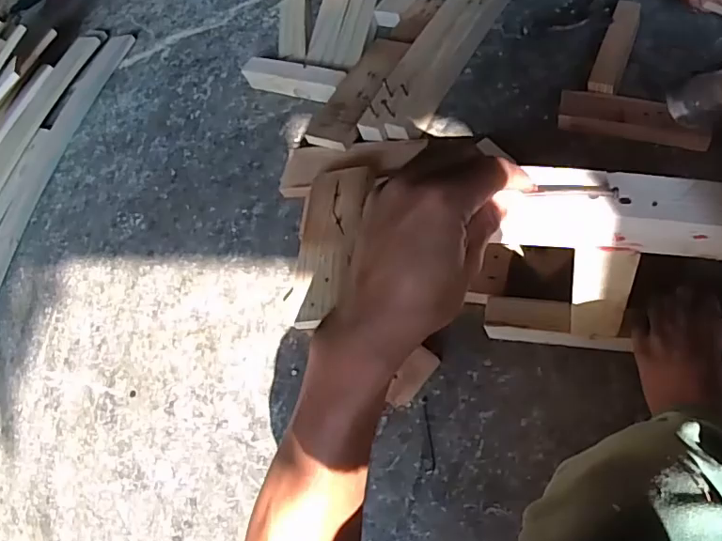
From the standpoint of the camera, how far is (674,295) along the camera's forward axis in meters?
0.52

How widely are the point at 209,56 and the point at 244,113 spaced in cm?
23.6

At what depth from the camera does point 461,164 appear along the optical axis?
30.5 centimetres

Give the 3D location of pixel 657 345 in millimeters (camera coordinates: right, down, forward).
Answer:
(285, 69, 504)

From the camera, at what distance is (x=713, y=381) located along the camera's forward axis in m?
0.46

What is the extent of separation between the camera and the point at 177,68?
1111 mm

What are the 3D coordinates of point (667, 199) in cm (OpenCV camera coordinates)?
(19.1, -5.1, 33.0)

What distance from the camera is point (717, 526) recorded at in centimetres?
15.6

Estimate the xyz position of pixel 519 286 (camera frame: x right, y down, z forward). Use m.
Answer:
(0.175, 0.017, 0.626)

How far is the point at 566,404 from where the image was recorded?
577 millimetres

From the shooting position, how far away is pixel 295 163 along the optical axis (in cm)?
82.1

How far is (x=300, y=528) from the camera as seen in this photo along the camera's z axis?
308 mm

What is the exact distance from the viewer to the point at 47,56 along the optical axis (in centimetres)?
132.3
